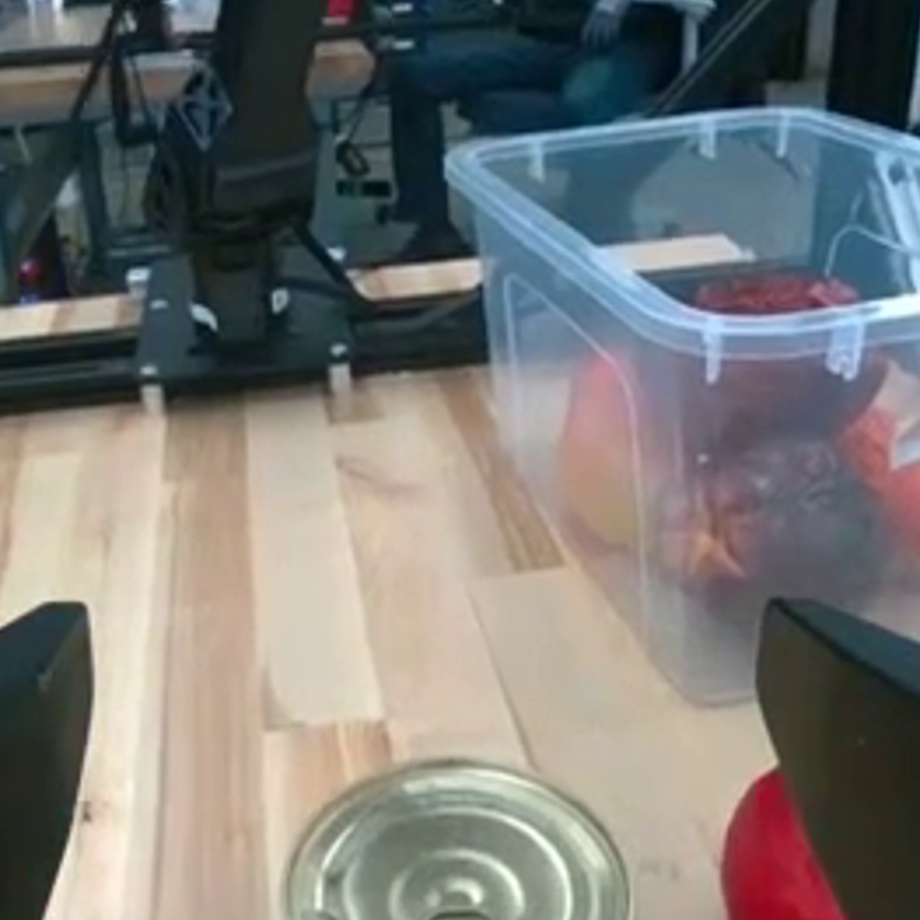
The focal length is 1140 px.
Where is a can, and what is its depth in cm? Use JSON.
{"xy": [456, 890], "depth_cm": 28.0}
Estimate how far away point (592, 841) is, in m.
0.286
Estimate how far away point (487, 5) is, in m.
2.428
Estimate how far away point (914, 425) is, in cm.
34.2
